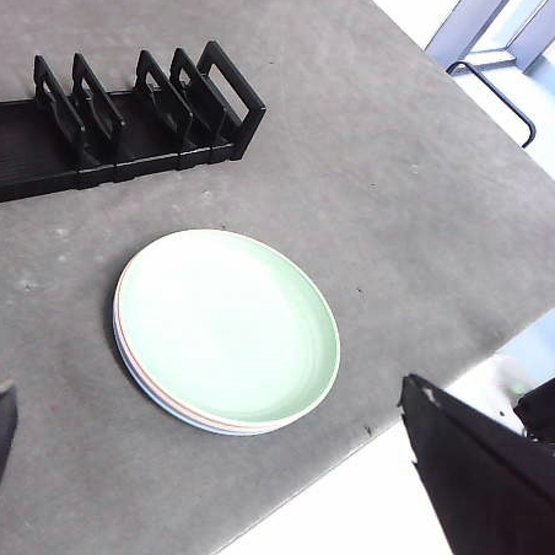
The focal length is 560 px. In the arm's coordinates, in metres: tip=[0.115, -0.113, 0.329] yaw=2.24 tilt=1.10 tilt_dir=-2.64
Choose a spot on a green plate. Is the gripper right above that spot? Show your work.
Green plate: pixel (230, 328)
Spot straight below the gripper: below the picture
Gap right in the picture ≈ 0.115 m
Gap up in the picture ≈ 0.236 m
Picture right, in the arm's axes = (cos(yaw), sin(yaw)) = (cos(2.24), sin(2.24)) = (-0.620, 0.784)
Picture up, in the arm's axes = (-sin(yaw), cos(yaw)) = (-0.784, -0.620)
Move = gap right · picture right + gap up · picture up = 0.115 · (-0.620, 0.784) + 0.236 · (-0.784, -0.620) = (-0.256, -0.056) m
Goal = tip + move = (0.115, -0.113) + (-0.256, -0.056) = (-0.141, -0.169) m
Distance to move = √((-0.256)² + (-0.056)²) = 0.262 m
Lined up (within 0.02 m)? 0.262 ≥ 0.02, so no
